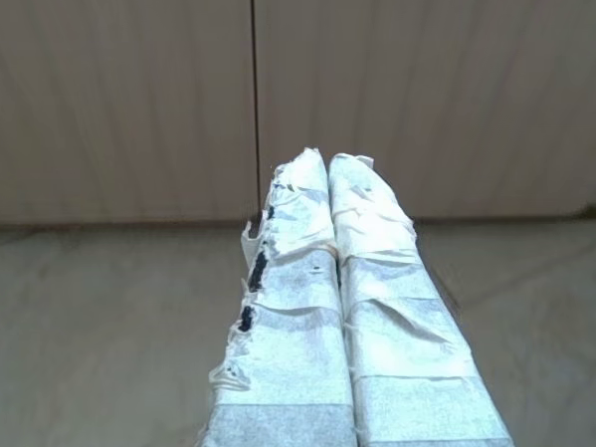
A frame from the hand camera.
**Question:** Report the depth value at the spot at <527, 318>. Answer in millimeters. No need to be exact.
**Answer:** 840

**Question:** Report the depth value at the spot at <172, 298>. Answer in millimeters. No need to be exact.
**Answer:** 838

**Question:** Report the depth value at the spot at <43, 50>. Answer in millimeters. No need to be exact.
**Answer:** 598

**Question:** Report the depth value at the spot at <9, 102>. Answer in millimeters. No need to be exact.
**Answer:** 650

